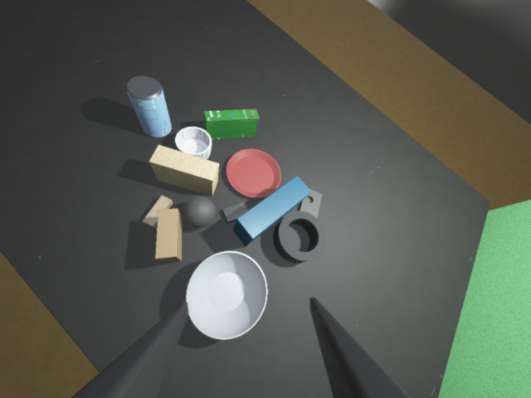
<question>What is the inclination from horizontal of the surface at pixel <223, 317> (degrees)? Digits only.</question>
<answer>44</answer>
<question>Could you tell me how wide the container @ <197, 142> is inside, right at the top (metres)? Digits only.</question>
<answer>0.07</answer>
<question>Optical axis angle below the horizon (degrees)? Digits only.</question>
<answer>63</answer>
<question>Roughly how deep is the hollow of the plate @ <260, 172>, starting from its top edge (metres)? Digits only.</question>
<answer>0.01</answer>
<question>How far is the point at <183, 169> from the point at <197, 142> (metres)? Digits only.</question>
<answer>0.15</answer>
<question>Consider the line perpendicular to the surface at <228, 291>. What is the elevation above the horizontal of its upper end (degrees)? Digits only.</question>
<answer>90</answer>
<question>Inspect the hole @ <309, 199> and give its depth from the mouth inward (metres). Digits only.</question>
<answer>0.01</answer>
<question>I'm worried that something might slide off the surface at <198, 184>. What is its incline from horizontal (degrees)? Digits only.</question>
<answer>90</answer>
